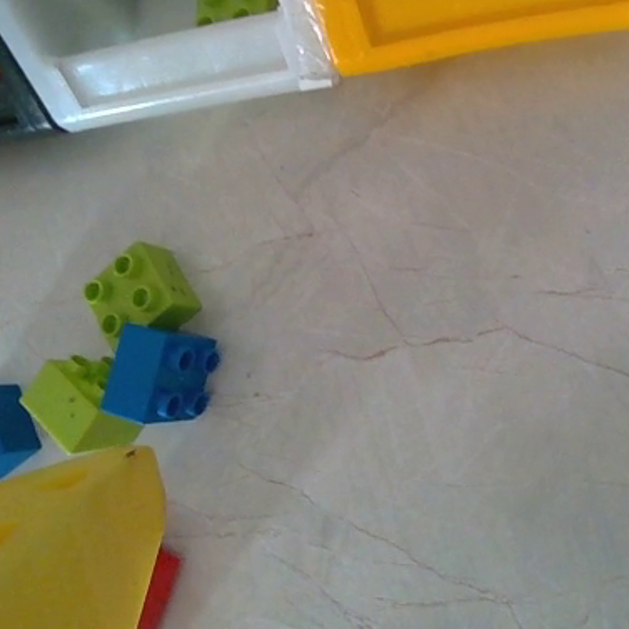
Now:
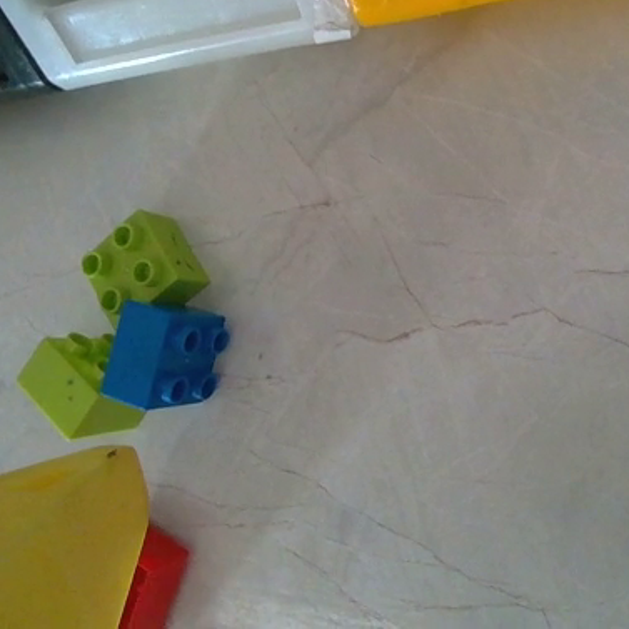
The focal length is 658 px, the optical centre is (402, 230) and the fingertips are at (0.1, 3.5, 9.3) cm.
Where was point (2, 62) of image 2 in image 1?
[13, 107]
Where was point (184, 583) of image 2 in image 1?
[176, 591]
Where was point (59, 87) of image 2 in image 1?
[65, 129]
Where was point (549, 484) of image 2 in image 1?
[513, 486]
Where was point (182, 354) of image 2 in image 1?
[177, 372]
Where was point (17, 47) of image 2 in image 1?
[28, 93]
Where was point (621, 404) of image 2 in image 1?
[575, 411]
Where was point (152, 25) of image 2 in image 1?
[152, 74]
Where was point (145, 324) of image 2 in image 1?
[143, 345]
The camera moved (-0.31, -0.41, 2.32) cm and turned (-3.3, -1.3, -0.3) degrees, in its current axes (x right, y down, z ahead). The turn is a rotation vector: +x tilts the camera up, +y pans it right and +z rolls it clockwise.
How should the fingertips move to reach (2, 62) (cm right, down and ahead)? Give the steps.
Same point in image 1: (13, 107)
Lens distortion: small
Without the rotation = (13, 107) rotated by (3.3, 1.3, 0.3) degrees = (29, 67)
Disparity in x = 29 - 2 = 27 px
Pixels from centre = 29 - 402 = -373 px
Depth = (focal length × move right - pixels from centre × move ahead) / disparity = (658 × (-0.31) - (-373) × 2.32) / 27 = (-203.98 - (-865.36)) / 27 = 661.38 / 27 = 24.5 cm
Right of the camera ≈ -15.1 cm
Down from the camera ≈ -6.3 cm
Offset = (right, down, depth) - fingertips = (-15.1, -6.3, 24.5) - (0.1, 3.5, 9.3) = (-15.2, -9.8, 15.2) cm
Between the fingers? no
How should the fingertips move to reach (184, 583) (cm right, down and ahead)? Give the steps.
Same point in image 1: (176, 591)
Lens distortion: small
Without the rotation = (176, 591) rotated by (3.3, 1.3, 0.3) degrees = (197, 540)
Disparity in y = 540 - 583 = -43 px
Pixels from centre = 540 - 230 = 310 px
Depth = (focal length × move down - pixels from centre × move ahead) / disparity = (658 × (-0.41) - 310 × 2.32) / (-43) = (-269.78 - 719.2) / (-43) = -988.98 / (-43) = 23.0 cm
Right of the camera ≈ -7.7 cm
Down from the camera ≈ 12.5 cm
Offset = (right, down, depth) - fingertips = (-7.7, 12.5, 23.0) - (0.1, 3.5, 9.3) = (-7.8, 9.0, 13.7) cm
Between the fingers? no
